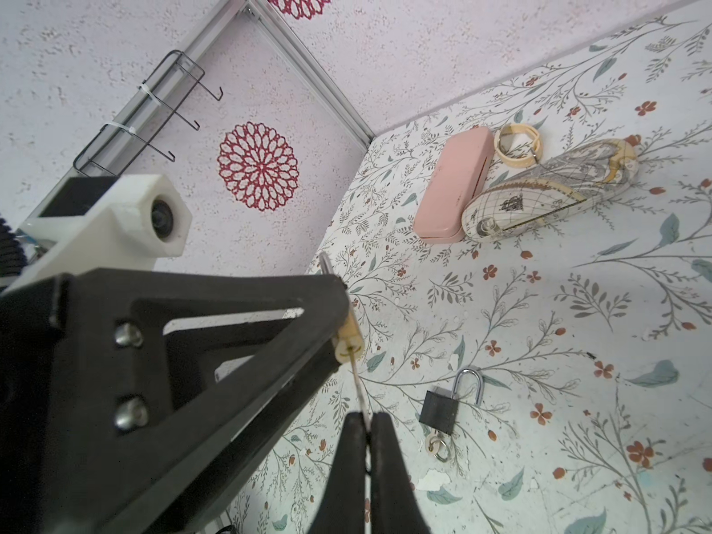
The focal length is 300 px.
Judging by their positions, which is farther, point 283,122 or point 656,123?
point 283,122

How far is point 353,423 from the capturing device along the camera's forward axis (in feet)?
0.286

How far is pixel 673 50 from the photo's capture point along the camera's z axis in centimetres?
28.8

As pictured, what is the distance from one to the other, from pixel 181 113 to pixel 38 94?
0.175 metres

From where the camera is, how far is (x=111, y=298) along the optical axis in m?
0.089

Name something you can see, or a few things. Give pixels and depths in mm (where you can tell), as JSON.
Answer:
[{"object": "pink case", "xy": [451, 184], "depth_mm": 384}, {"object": "black padlock", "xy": [439, 412], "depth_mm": 273}, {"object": "thin key", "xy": [358, 383]}, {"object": "brass padlock", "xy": [348, 343], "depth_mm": 107}, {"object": "map-printed case", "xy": [550, 189], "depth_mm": 271}, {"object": "cream ring", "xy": [517, 143]}]

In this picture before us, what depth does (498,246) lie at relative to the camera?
12.83 inches

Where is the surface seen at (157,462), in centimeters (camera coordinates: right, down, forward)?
(-4.5, 4.1, 7.0)

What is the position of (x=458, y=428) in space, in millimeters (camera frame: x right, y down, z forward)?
(92, 135, 266)

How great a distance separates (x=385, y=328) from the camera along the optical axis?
0.388m

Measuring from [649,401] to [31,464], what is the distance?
0.293 metres

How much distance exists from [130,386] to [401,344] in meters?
0.305

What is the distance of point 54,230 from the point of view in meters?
0.125

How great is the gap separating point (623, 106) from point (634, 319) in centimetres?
22.7

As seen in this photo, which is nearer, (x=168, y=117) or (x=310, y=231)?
(x=168, y=117)

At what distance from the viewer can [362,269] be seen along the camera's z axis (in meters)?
0.486

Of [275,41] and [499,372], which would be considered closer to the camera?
[499,372]

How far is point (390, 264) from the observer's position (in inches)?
17.46
